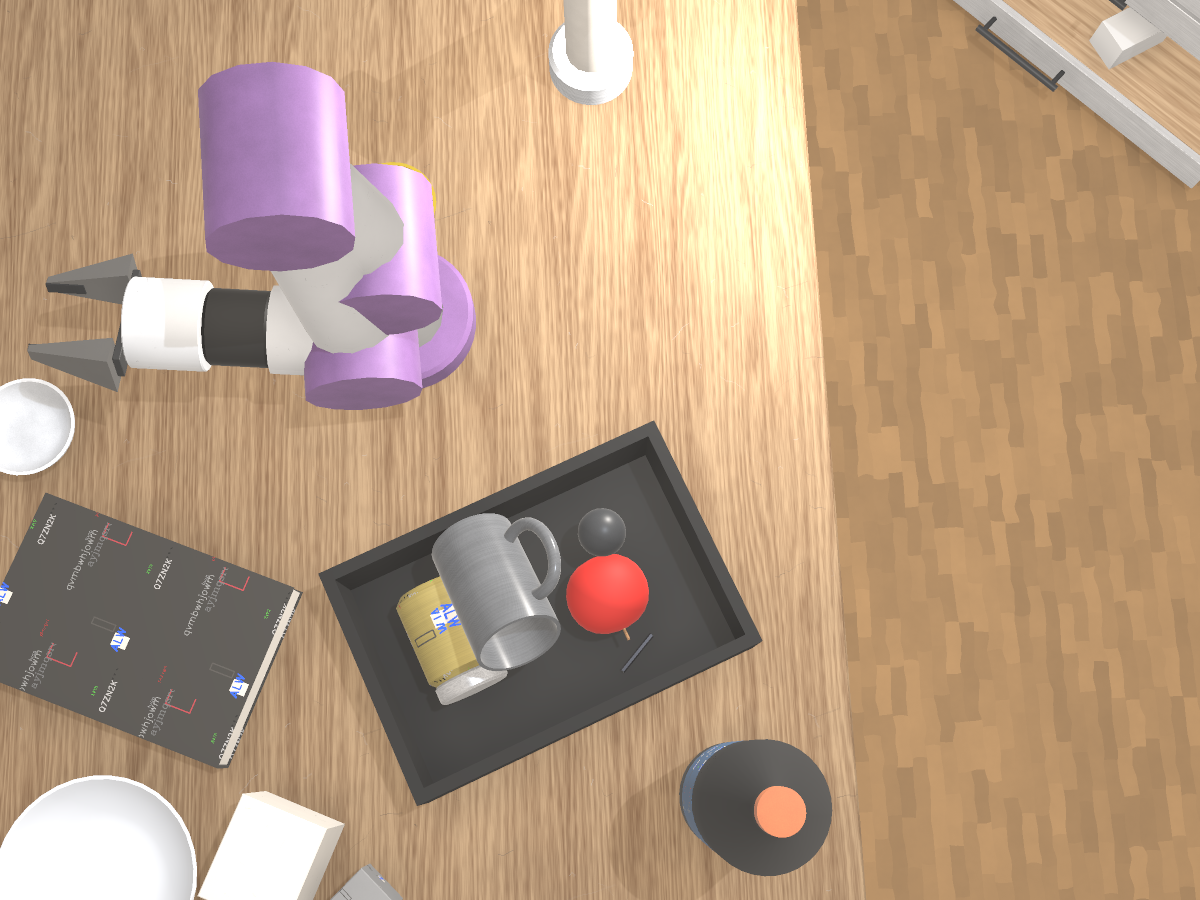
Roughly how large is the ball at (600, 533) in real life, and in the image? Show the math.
Physical span ≈ 3.8 cm
Edge pixels: (585, 549), (618, 516)
Apparent span = √((618 − 585)² + (549 − 516)²) = 47 px
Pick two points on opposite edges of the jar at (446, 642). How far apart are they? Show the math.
Physical span ≈ 9.7 cm
Edge pixels: (413, 588), (476, 691)
Apparent span = √((476 − 413)² + (691 − 588)²) = 121 px
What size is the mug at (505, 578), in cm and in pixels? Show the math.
Physical span ≈ 12.0 cm
Edge pixels: (478, 514), (539, 655)
Apparent span = √((539 − 478)² + (655 − 514)²) = 154 px
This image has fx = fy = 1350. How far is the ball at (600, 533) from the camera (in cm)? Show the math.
Distance = focal length × physical span / apparent span = 1350 × 3.8 / 47 = 109.1 cm
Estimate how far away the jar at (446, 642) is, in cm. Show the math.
Distance = focal length × physical span / apparent span = 1350 × 9.7 / 121 = 108.2 cm
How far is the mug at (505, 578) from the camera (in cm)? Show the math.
Distance = focal length × physical span / apparent span = 1350 × 12.0 / 154 = 105.2 cm
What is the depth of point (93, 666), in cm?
111.0
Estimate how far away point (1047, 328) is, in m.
2.03
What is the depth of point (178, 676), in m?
1.11
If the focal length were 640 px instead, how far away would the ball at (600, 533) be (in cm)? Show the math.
Distance = focal length × physical span / apparent span = 640 × 3.8 / 47 = 51.7 cm
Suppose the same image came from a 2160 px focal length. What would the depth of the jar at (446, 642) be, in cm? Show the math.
Distance = focal length × physical span / apparent span = 2160 × 9.7 / 121 = 173.2 cm
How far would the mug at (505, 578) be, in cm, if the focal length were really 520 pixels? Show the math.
Distance = focal length × physical span / apparent span = 520 × 12.0 / 154 = 40.5 cm
